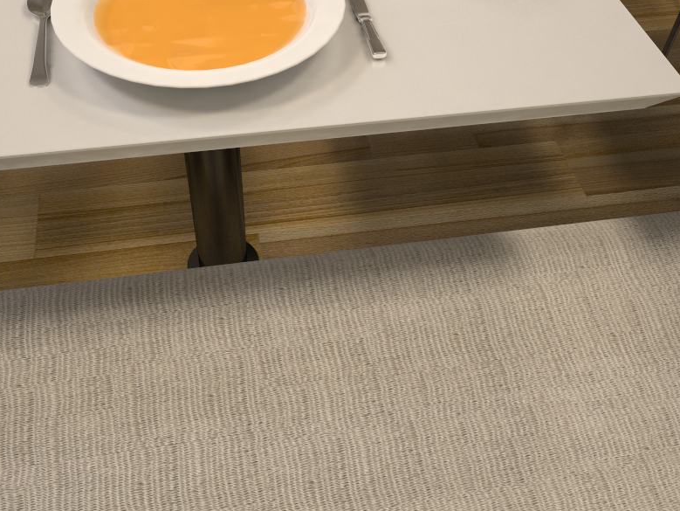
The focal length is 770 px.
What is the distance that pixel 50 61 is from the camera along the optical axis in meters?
0.81

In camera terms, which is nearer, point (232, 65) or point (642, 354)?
point (232, 65)

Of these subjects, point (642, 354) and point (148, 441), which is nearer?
point (148, 441)

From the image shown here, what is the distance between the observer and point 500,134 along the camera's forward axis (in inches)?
76.2

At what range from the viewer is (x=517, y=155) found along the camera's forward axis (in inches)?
74.3

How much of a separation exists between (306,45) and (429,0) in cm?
21

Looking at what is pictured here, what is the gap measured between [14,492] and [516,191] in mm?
1310

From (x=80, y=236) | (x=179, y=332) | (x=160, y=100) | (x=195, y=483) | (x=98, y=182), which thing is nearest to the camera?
(x=160, y=100)

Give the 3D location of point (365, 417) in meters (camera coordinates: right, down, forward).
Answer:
(0.03, 0.18, 0.88)

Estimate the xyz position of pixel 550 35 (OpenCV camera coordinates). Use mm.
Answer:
(241, -252, 885)

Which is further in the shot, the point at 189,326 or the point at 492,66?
the point at 189,326

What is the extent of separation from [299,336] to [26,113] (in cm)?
39

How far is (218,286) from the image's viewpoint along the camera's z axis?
93cm

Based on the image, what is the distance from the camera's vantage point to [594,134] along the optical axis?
1.96 metres

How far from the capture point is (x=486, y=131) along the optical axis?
194 centimetres

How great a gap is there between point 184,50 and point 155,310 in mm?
305

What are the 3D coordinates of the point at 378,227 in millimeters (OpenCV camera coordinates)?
(85, -62, 1713)

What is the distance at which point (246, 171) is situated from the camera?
181 cm

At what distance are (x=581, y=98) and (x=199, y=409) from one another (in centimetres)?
53

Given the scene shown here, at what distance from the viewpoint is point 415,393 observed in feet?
2.93

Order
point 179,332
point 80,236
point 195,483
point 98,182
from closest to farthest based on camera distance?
point 195,483
point 179,332
point 80,236
point 98,182

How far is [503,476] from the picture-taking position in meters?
0.86

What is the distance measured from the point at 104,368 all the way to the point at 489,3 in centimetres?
62
